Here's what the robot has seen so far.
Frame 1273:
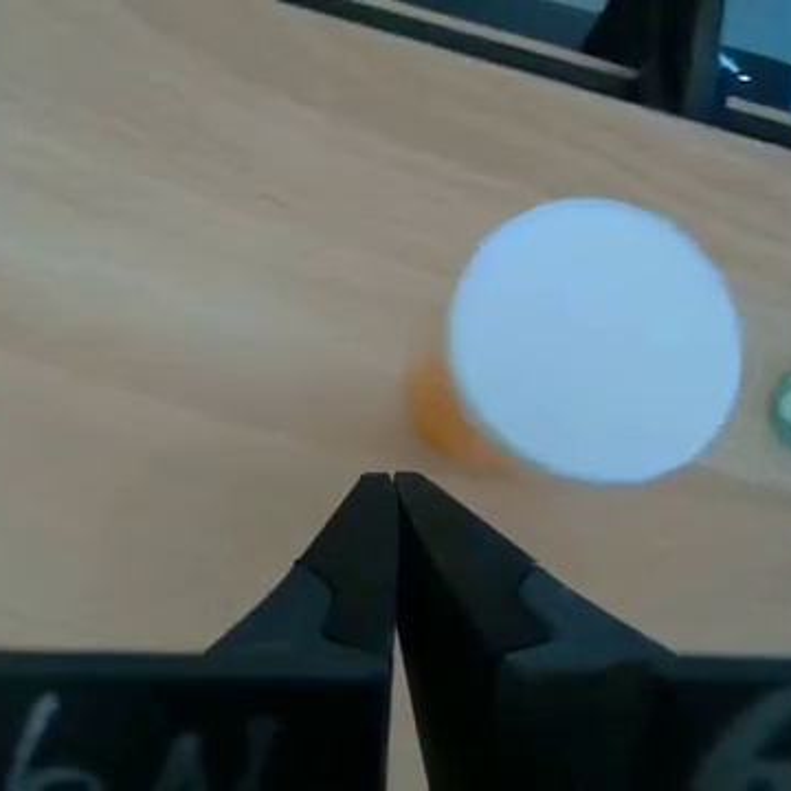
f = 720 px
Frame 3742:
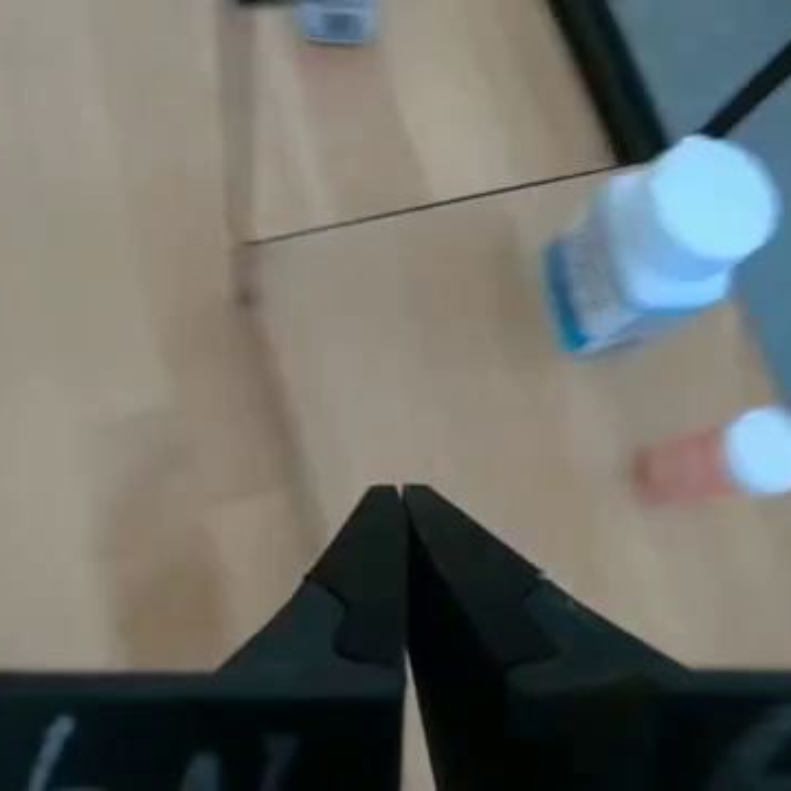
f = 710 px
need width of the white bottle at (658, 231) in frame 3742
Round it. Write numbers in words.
five centimetres
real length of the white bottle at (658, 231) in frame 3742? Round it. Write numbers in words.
eight centimetres
